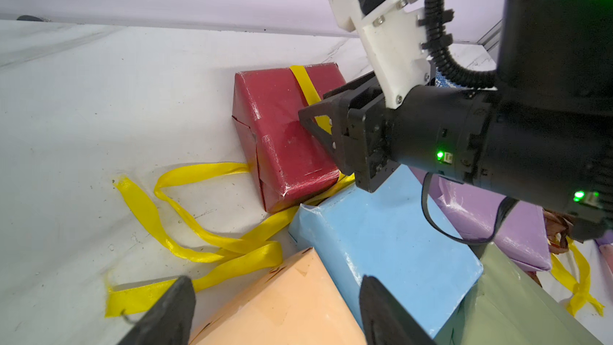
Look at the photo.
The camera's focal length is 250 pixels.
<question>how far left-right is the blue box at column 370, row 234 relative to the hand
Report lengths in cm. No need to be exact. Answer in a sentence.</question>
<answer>The lateral move that lines the hand up with the blue box at column 370, row 234 is 8 cm right.</answer>
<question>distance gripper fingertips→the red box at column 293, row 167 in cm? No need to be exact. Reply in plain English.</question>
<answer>Straight-line range from the fingertips to the red box at column 293, row 167: 14 cm.</answer>
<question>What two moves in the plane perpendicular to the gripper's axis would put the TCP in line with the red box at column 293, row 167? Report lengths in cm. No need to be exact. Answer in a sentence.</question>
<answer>The sideways and vertical offset from the gripper's axis to the red box at column 293, row 167 is 1 cm right and 3 cm down.</answer>
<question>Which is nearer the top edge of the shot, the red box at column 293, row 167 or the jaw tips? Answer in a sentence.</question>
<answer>The red box at column 293, row 167 is closer to the top edge than the jaw tips.</answer>
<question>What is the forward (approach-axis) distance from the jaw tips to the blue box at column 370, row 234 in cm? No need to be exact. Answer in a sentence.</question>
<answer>Projected onto the approach axis, the distance from the fingertips to the blue box at column 370, row 234 comes to 10 cm.</answer>
